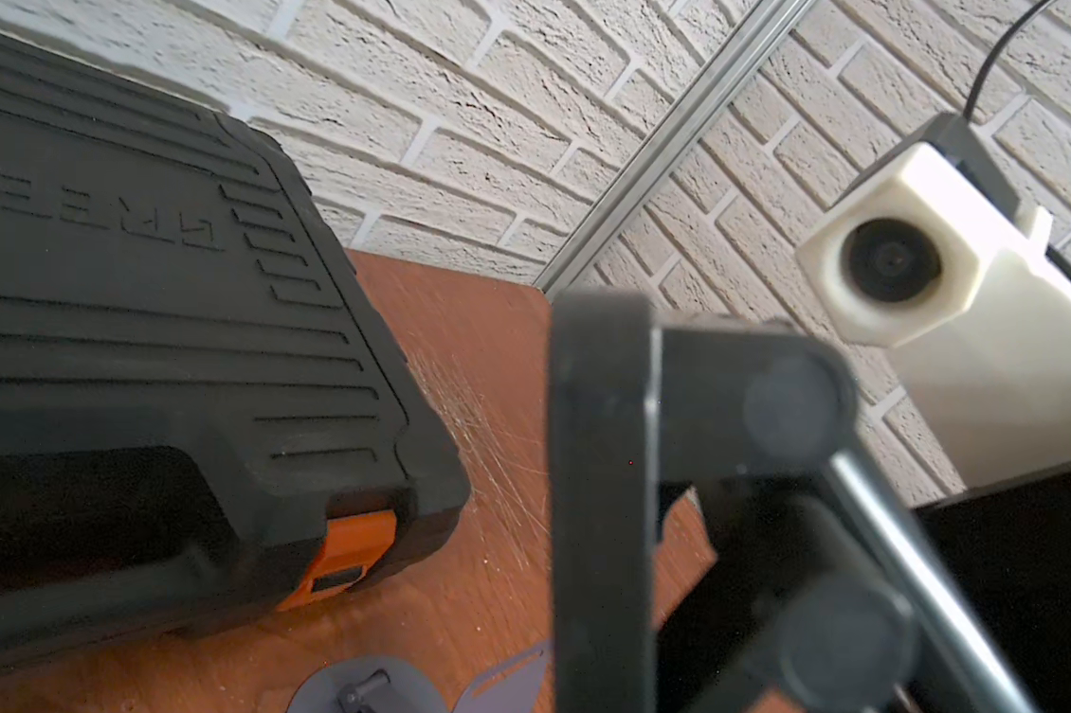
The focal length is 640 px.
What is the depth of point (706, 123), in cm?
72.2
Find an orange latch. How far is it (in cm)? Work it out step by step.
Position in the image: (359, 537)
Edge pixels: (289, 608), (381, 511)
Size in the image = sqrt((381 - 289)**2 + (608 - 511)**2) = 134 px
Physical size ~ 5.4 cm
Distance = focal length * physical size / size in the image = 640 * 5.4 / 134 = 25.8 cm
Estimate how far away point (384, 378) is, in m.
0.321
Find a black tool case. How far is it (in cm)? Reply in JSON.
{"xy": [63, 383], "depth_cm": 20.8}
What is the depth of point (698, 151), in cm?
73.0
